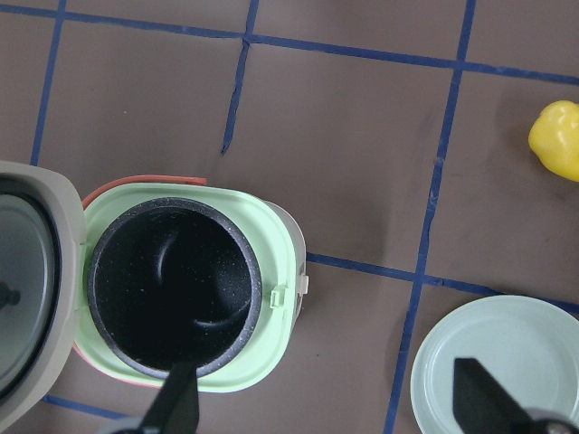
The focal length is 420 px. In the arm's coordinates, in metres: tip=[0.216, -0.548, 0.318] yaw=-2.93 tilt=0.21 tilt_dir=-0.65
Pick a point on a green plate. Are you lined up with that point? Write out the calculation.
Green plate: pixel (521, 338)
Where the gripper would land: (342, 285)
Gap right in the picture ≈ 0.190 m
Gap up in the picture ≈ -0.058 m
Picture right, in the arm's axes = (cos(yaw), sin(yaw)) = (cos(-2.93), sin(-2.93)) = (-0.978, -0.210)
Picture up, in the arm's axes = (-sin(yaw), cos(yaw)) = (0.210, -0.978)
Move = gap right · picture right + gap up · picture up = 0.190 · (-0.978, -0.210) + (-0.058) · (0.210, -0.978) = (-0.198, 0.017) m
Target = tip + move = (0.216, -0.548) + (-0.198, 0.017) = (0.018, -0.531) m
Length of the move = √((-0.198)² + 0.017²) = 0.199 m
Lined up (within 0.02 m)? 0.199 ≥ 0.02, so no
